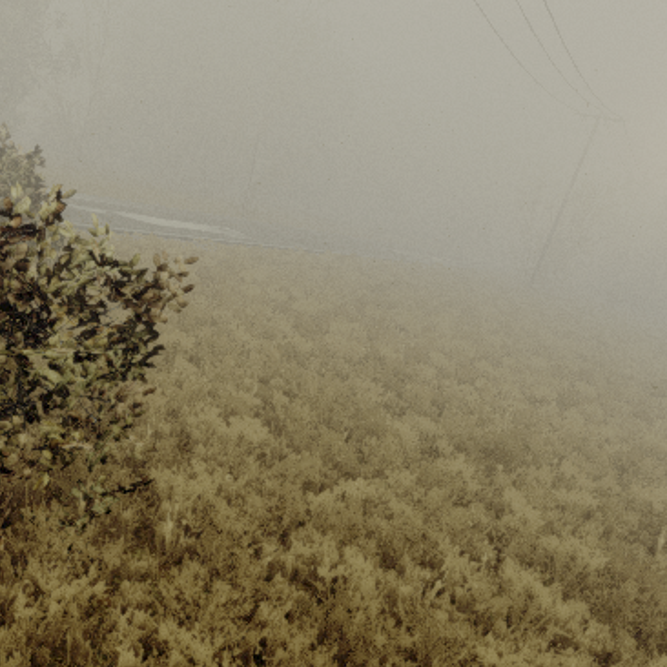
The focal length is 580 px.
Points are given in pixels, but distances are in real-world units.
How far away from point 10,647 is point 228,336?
8076 millimetres

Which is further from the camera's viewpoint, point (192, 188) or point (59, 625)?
point (192, 188)

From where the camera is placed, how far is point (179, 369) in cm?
908

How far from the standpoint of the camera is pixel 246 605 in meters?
4.45

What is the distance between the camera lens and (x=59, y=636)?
12.5ft

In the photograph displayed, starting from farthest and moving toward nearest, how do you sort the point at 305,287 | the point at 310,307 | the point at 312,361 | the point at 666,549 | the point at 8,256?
the point at 305,287
the point at 310,307
the point at 312,361
the point at 666,549
the point at 8,256

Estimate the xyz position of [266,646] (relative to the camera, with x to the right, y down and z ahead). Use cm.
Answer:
(-56, 252, 466)

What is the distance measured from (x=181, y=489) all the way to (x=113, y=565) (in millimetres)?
1024

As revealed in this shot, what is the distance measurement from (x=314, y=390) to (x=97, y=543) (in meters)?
4.71

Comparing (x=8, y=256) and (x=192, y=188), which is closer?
(x=8, y=256)

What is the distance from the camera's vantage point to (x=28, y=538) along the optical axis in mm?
4539

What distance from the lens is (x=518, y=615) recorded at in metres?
6.03

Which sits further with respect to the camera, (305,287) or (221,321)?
(305,287)

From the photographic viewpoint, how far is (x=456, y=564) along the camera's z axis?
20.2ft

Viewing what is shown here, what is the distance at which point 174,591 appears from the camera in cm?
426

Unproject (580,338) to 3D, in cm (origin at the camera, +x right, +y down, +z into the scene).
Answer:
(981, 20, 2567)

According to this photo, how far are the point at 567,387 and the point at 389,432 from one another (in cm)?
909

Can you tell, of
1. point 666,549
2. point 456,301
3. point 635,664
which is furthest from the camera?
point 456,301
